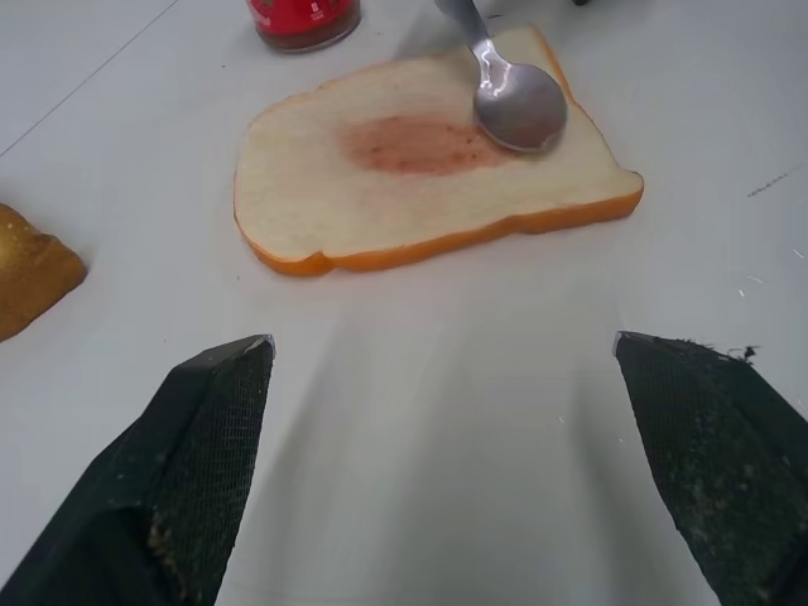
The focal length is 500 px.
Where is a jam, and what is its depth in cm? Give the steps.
Pixel: (296, 25)
Edge pixels: (255, 25), (356, 25)
Span in the image = 356 - 255 = 101 px
Physical span ~ 5.0 cm
Depth = focal length * physical span / span in the image = 500 * 5.0 / 101 = 24.8 cm
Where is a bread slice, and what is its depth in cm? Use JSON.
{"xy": [369, 171], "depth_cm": 17.7}
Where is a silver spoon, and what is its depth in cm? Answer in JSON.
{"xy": [520, 104], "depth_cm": 16.1}
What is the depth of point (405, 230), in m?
0.159
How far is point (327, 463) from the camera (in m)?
0.132
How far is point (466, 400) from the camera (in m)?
0.133
